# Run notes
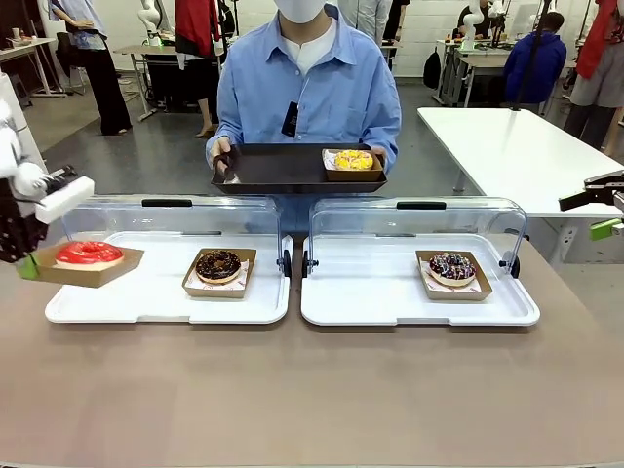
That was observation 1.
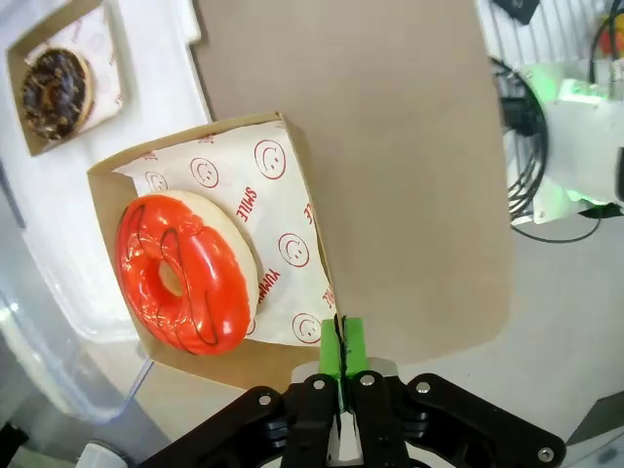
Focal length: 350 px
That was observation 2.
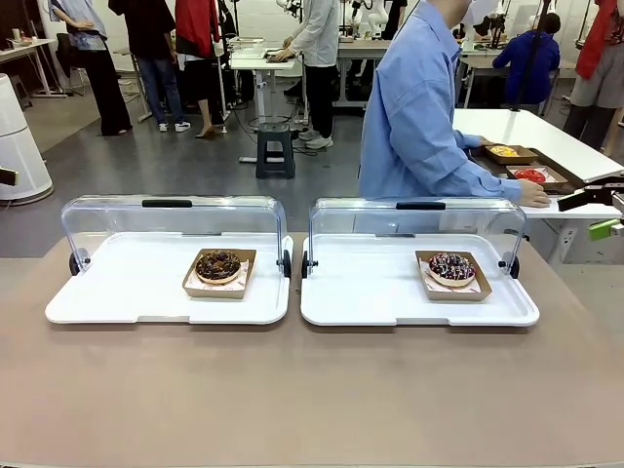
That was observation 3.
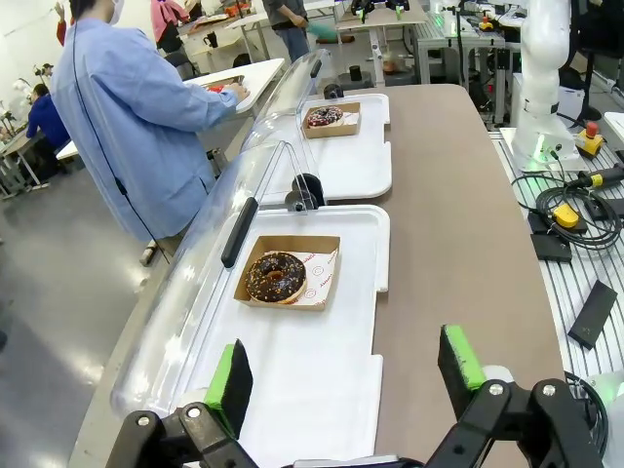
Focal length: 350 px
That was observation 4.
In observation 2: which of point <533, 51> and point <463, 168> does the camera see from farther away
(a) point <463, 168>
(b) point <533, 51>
(b) point <533, 51>
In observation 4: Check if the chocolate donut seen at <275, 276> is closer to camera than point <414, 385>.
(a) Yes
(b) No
(b) No
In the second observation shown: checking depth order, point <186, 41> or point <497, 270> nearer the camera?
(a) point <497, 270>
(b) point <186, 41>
(b) point <186, 41>
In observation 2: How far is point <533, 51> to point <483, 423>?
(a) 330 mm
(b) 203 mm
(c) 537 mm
(c) 537 mm
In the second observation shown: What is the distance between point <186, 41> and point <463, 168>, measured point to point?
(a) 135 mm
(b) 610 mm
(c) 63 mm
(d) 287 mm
(d) 287 mm
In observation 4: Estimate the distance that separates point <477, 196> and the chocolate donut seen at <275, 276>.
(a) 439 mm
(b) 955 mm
(a) 439 mm
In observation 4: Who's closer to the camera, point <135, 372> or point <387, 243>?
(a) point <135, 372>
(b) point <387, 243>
(a) point <135, 372>
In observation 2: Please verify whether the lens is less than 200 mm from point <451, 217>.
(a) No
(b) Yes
(a) No
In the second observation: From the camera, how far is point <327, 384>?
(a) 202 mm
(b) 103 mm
(b) 103 mm
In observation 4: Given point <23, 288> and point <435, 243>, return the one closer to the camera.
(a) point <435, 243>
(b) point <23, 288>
(a) point <435, 243>
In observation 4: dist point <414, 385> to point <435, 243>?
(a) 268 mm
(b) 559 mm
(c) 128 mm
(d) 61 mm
(a) 268 mm
